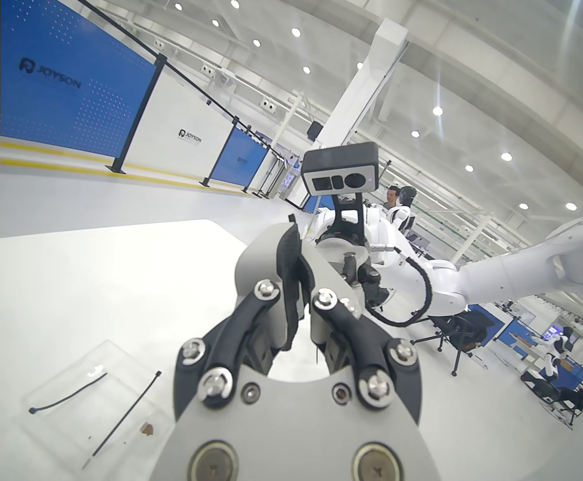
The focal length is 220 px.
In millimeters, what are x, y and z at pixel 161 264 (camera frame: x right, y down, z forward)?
(-279, 50, 443)

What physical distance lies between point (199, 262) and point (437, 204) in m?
5.644

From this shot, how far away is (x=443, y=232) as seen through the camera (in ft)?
15.987

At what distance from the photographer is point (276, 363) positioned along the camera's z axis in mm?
398

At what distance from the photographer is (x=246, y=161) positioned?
3.872 m

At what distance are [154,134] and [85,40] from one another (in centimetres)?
92.5

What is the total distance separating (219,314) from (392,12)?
3992 mm

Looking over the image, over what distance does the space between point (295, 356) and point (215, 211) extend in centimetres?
251.5

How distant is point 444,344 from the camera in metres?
2.949

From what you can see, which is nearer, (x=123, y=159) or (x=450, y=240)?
(x=123, y=159)

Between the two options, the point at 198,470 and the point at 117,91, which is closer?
the point at 198,470

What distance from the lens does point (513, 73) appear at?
2274 mm

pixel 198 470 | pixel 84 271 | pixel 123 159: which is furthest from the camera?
pixel 123 159

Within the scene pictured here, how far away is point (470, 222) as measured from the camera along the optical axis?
15.405 feet

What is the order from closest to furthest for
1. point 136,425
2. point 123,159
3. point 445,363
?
1. point 136,425
2. point 123,159
3. point 445,363

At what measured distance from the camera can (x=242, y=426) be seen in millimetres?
50

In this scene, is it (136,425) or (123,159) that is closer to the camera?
(136,425)

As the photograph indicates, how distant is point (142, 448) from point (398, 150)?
5757mm

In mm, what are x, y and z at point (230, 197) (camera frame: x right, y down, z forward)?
(-1084, -721, 3579)

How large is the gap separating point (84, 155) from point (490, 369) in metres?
5.464

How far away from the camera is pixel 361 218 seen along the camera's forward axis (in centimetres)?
24.5

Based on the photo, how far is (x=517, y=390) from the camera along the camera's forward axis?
110.50 inches

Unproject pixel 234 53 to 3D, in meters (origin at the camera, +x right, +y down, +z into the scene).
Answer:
(-1.394, -4.151, 4.637)
